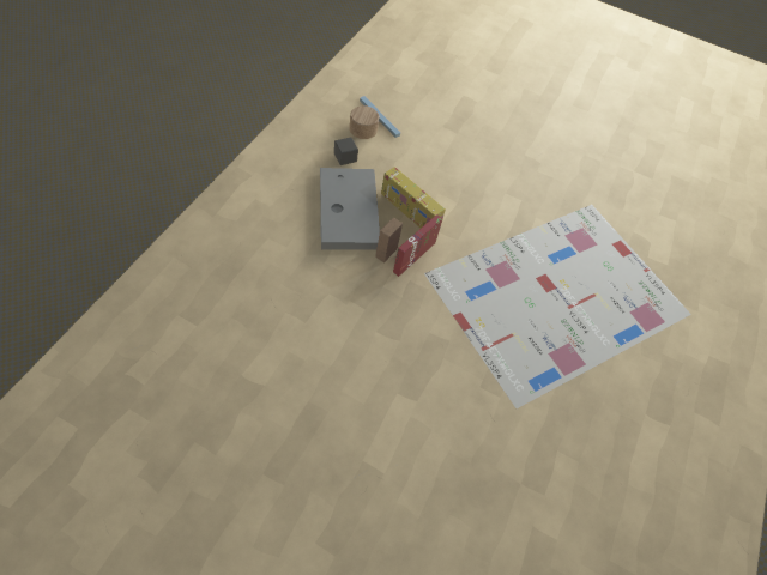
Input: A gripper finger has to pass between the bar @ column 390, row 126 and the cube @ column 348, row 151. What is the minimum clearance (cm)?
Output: 7.5
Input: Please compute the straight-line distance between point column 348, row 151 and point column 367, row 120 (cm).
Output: 7.0
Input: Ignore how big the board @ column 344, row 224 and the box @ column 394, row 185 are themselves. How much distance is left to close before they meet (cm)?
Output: 0.9
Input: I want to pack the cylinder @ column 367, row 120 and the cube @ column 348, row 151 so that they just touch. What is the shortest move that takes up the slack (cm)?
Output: 2.8
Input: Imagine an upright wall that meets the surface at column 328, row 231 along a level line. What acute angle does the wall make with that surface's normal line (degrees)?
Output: 0
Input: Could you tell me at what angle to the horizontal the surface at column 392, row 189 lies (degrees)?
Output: 89
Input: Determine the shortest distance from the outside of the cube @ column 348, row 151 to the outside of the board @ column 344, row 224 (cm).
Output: 1.9
